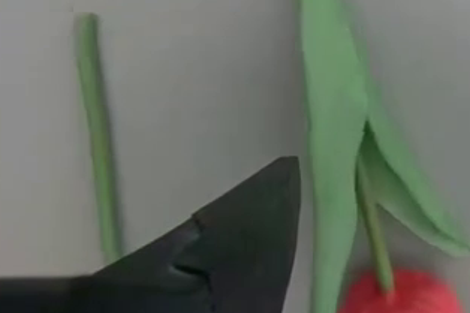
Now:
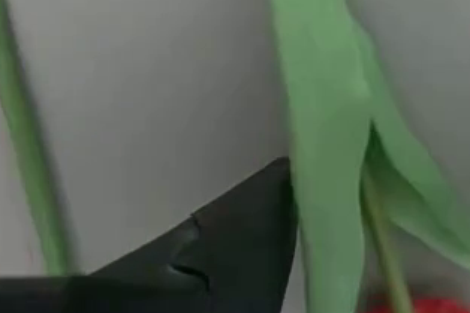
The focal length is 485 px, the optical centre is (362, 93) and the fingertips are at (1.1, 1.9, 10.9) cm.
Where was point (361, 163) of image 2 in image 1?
[356, 157]
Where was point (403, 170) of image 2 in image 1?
[392, 164]
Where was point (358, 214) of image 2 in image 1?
[353, 200]
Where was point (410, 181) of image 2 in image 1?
[397, 173]
